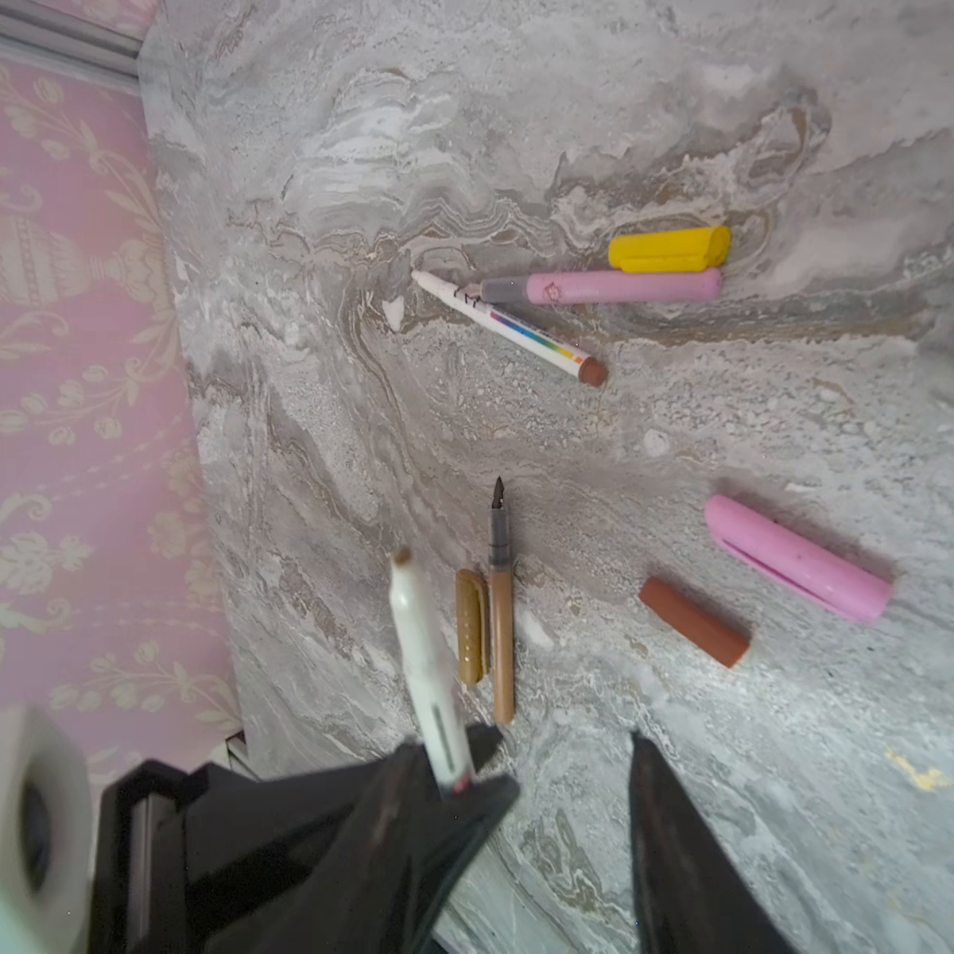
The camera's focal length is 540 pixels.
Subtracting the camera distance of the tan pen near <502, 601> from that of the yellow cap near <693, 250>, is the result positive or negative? negative
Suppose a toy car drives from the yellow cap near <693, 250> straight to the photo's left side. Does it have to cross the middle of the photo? yes
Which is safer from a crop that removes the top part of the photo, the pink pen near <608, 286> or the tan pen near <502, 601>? the tan pen
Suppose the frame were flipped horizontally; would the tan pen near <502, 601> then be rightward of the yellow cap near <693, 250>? yes
